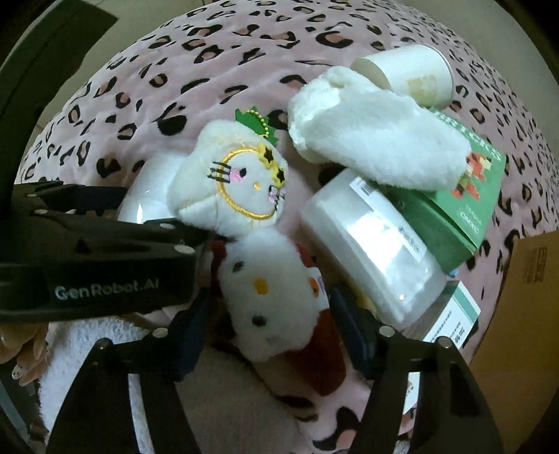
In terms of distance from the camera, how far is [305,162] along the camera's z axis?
0.148m

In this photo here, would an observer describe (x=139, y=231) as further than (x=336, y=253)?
No

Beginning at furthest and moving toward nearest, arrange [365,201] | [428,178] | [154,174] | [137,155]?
1. [137,155]
2. [154,174]
3. [365,201]
4. [428,178]

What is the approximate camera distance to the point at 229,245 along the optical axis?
0.113 metres

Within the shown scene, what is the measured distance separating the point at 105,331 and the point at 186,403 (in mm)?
66

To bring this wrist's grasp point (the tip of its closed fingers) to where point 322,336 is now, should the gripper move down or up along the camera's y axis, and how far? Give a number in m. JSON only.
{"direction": "down", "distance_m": 0.020}

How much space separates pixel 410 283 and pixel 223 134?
4.65 inches

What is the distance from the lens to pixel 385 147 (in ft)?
0.268

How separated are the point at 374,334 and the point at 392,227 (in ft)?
0.156

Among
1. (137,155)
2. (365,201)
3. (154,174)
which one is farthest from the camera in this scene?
(137,155)

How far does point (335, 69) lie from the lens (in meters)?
0.117

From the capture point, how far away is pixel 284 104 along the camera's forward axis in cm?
15.3

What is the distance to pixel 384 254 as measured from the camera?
0.286 ft

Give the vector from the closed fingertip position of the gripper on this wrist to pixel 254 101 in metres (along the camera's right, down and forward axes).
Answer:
(-0.017, -0.146, 0.025)

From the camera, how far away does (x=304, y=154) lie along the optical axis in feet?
0.416

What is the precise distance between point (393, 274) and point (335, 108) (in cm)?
8.9

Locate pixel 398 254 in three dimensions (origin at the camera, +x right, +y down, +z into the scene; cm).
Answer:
(5.6, 0.9, 8.6)

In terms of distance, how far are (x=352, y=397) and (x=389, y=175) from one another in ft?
0.482

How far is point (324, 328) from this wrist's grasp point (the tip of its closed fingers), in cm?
3.8

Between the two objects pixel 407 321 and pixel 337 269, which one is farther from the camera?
pixel 337 269

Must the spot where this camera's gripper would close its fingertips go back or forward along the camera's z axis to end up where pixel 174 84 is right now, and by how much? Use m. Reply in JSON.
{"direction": "forward", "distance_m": 0.033}

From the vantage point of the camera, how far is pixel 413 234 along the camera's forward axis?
8.6 cm

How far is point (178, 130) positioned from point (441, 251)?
0.651 ft

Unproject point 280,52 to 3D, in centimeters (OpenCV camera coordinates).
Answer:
(0.6, -18.9, 16.6)

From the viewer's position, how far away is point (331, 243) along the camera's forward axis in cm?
9.8

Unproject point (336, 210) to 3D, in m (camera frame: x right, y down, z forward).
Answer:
(0.029, -0.011, 0.095)
